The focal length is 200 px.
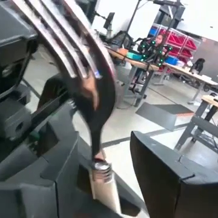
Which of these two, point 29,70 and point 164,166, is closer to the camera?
point 164,166

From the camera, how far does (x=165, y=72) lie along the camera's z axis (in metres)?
6.474

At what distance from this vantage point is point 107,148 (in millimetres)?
2268

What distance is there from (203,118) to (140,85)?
1460 millimetres

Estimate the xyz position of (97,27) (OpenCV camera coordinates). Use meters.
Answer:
(-0.265, -1.875, 4.499)

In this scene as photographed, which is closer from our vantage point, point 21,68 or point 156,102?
point 21,68

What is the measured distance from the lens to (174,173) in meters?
0.065

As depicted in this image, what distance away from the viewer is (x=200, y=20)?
577.8 centimetres

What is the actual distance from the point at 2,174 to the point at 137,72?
11.722 ft

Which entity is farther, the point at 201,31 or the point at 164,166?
the point at 201,31

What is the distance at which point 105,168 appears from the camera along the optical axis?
0.387 ft

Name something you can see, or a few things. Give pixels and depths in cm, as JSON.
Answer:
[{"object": "handle", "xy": [101, 175], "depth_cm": 11.6}]

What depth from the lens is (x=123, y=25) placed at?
437.0 centimetres

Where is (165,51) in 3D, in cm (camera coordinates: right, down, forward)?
(98.4, -101.7, 357.6)

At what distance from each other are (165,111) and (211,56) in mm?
2786

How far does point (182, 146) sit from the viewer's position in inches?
116.66

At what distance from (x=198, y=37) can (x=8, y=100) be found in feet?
21.684

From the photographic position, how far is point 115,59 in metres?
3.749
